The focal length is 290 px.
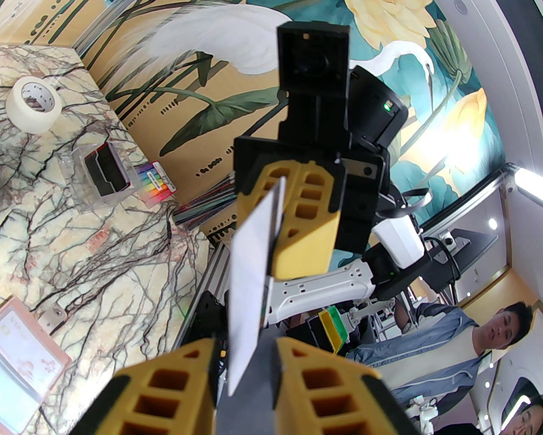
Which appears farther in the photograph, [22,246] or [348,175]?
[22,246]

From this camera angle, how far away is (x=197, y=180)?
0.740m

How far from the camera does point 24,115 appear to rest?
1.070ft

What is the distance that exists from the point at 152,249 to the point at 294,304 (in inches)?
11.10

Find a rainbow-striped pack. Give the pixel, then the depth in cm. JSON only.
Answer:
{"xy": [155, 182], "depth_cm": 62.2}

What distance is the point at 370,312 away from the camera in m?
1.212

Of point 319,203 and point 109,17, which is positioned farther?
point 109,17

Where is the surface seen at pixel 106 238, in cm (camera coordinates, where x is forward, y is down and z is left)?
(42.9, 4.8, 23.2)

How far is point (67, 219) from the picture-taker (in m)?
0.370

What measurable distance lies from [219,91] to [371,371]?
68.7 centimetres

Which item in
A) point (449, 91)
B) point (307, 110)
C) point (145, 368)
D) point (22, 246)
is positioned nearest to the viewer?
point (145, 368)

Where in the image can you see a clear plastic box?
(102, 174)

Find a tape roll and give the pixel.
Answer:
(34, 103)

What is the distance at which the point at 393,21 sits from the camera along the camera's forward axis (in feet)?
1.731

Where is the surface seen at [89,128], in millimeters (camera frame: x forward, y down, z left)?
(518, -173, 335)

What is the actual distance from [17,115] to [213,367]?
0.483 m

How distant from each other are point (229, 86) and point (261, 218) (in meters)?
0.631

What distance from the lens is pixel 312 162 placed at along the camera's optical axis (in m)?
0.155

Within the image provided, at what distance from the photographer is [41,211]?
1.081 ft

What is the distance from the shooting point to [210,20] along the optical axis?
1.924 feet

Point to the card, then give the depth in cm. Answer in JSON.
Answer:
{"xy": [250, 271], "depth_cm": 9.4}
